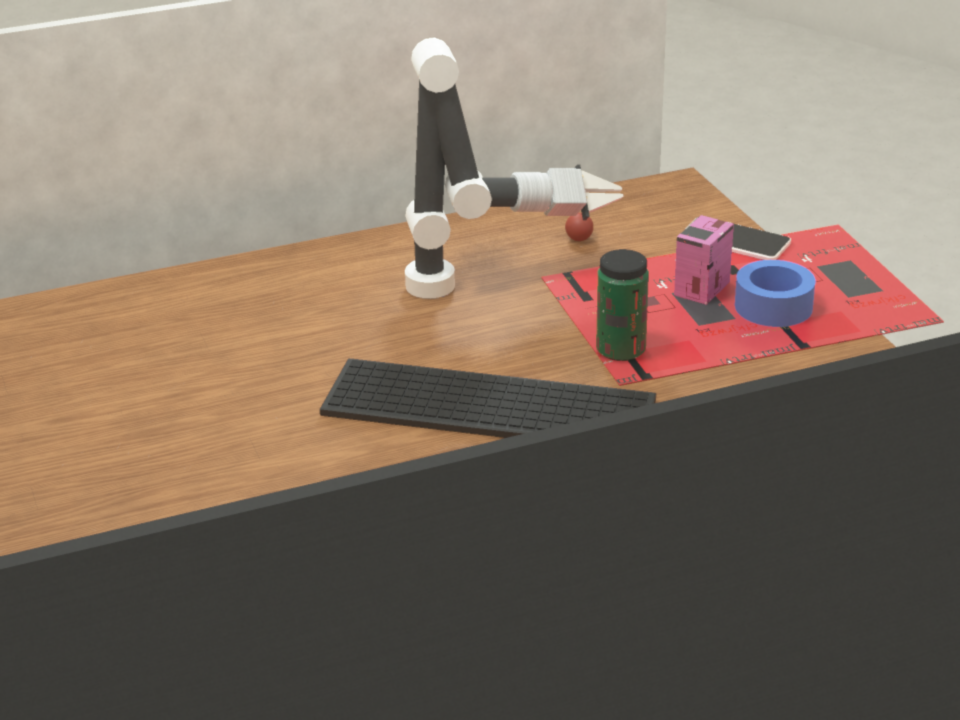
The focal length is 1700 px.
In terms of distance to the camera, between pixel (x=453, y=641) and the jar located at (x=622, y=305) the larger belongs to the jar located at (x=622, y=305).
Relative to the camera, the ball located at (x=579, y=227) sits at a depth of 2.65 m.
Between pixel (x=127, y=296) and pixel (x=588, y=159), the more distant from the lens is pixel (x=588, y=159).
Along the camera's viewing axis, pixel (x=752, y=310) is 2.45 m out.
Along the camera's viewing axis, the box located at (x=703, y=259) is 2.47 m out.
